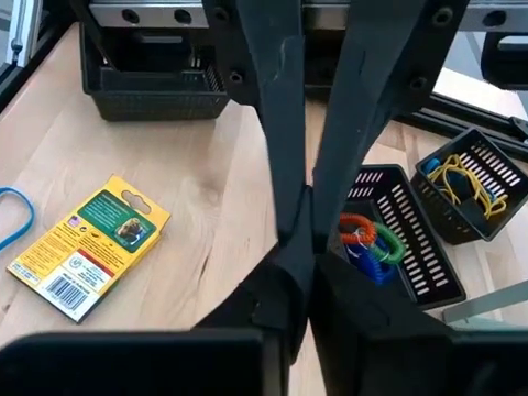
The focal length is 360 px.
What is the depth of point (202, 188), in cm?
37.3
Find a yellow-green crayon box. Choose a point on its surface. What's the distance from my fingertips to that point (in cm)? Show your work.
Where the fingertips would meet: at (301, 256), depth: about 10.9 cm
Yellow-green crayon box: at (77, 260), depth: about 29.0 cm
Ahead = object depth - fingertip depth = 29.0 - 10.9 = 18.1 cm
Right of the fingertips: about -16.5 cm
Down from the fingertips: about 3.4 cm
Total distance = sqrt(ahead^2 + right^2 + down^2) = sqrt(18.1^2 + (-16.5)^2 + 3.4^2) = 24.7 cm
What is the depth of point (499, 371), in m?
0.034
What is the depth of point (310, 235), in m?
0.080
